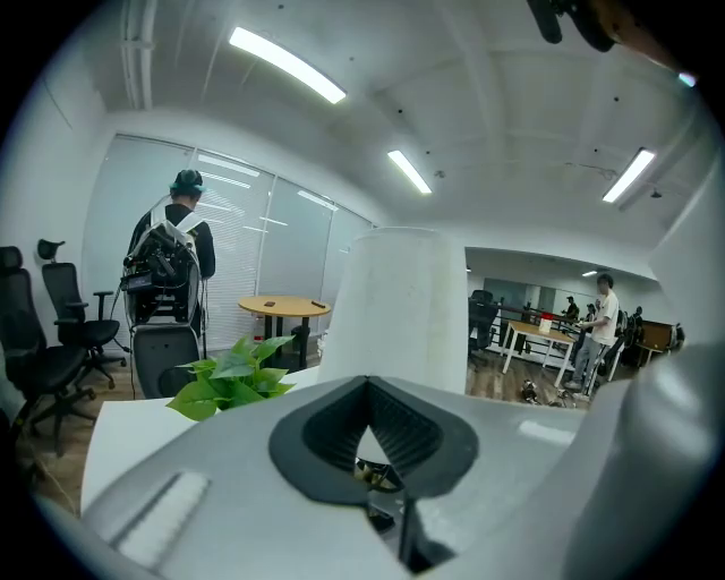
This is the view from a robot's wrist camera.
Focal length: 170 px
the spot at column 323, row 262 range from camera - 270.9 cm
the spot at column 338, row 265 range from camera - 295.5 cm
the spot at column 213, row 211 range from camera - 143.2 cm
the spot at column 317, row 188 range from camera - 236.1 cm
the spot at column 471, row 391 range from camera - 159.1 cm
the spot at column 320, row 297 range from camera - 277.0 cm
